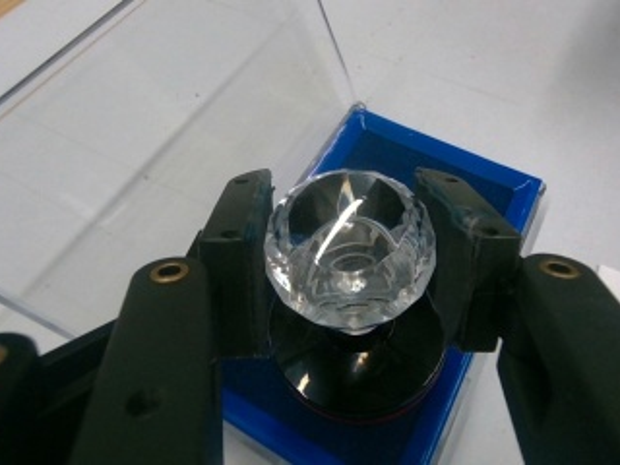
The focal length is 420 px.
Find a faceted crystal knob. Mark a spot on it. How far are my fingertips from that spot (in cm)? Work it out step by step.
Where the fingertips would meet: pixel (340, 214), depth ≈ 10.8 cm
Faceted crystal knob: pixel (376, 283), depth ≈ 9.4 cm
Forward = object depth - fingertip depth = 9.4 - 10.8 = -1.4 cm
Right of the fingertips ≈ 0.7 cm
Down from the fingertips ≈ 1.6 cm
Straight-line distance = √(forward² + right² + down²) = √((-1.4)² + 0.7² + 1.6²) = 2.2 cm
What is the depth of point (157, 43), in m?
0.233
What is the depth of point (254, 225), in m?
0.088
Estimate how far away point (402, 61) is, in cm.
22.2
